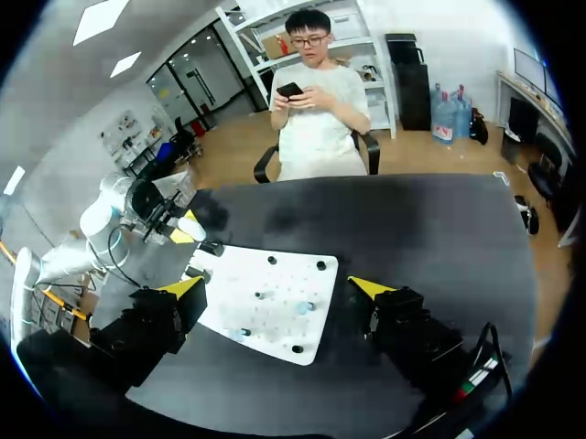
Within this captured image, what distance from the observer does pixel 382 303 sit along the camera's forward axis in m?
0.07

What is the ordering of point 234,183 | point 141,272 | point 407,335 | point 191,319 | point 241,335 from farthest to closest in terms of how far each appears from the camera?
1. point 234,183
2. point 141,272
3. point 241,335
4. point 191,319
5. point 407,335

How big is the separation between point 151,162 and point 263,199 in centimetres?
430.5

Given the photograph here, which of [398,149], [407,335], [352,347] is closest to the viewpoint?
[407,335]

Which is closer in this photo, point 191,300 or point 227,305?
point 191,300

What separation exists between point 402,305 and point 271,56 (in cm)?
184.1

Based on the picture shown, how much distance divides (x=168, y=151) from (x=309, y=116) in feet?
11.65

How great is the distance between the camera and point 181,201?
21.55 inches

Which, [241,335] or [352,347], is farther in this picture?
[241,335]

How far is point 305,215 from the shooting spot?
35.5 centimetres

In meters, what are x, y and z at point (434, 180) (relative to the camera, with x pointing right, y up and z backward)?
(0.289, 0.063, -0.282)

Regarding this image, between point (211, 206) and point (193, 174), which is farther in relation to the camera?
point (193, 174)

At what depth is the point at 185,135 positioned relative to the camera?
319.7 centimetres

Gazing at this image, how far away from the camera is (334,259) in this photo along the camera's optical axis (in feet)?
0.88

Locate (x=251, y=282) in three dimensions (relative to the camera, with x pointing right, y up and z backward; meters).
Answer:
(-0.050, -0.110, -0.295)

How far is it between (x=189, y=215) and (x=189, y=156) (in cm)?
356.2

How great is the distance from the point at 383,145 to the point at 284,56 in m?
1.20

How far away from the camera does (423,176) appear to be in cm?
29.8

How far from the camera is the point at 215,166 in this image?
8.554ft

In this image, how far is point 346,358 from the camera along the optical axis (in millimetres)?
177

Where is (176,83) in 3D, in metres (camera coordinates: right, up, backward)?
(-2.610, 3.198, -3.435)

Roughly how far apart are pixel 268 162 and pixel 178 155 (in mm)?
3098

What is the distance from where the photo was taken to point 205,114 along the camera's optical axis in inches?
165.63
